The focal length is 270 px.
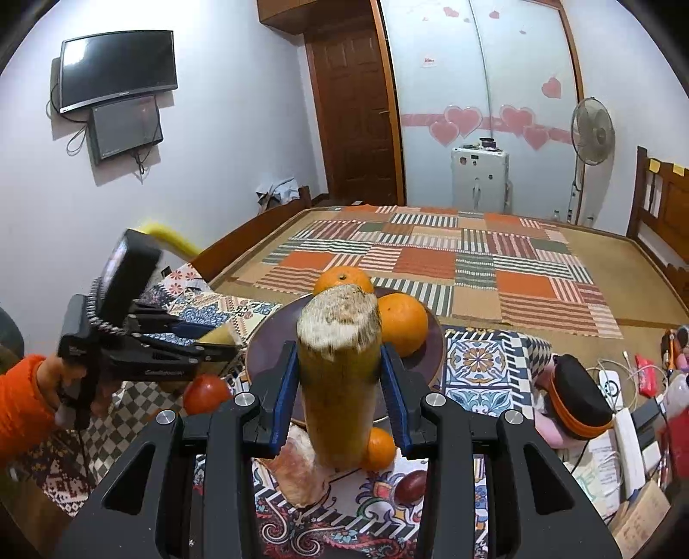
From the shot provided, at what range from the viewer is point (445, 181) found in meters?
1.813

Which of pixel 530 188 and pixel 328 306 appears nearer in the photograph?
pixel 328 306

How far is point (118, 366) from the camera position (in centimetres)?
13.6

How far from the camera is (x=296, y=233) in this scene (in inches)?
44.50

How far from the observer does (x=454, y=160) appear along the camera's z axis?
1.413m

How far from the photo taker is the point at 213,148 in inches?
57.10

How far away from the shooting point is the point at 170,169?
1.191m

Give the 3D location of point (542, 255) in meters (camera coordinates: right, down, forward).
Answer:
(0.717, -0.104, 0.718)

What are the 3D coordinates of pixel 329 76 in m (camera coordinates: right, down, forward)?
(-0.073, -2.153, 2.117)

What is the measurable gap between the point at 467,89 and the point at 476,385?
2.041 metres

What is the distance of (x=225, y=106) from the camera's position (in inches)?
56.61

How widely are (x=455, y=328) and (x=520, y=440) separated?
0.243 metres

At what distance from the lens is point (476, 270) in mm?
700

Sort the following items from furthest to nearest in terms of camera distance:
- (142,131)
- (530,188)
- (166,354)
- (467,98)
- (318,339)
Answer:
(530,188) > (467,98) > (142,131) > (166,354) > (318,339)

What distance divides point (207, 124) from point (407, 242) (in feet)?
4.839

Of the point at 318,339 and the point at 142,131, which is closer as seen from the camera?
the point at 318,339

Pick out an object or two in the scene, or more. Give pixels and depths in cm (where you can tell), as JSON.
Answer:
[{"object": "black-orange case", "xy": [577, 396]}, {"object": "dark round fruit", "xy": [409, 486], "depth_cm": 13.5}, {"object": "red tomato", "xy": [207, 394], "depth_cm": 19.0}, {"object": "plate", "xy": [271, 344], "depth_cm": 27.7}]

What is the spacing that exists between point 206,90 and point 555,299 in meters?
2.083
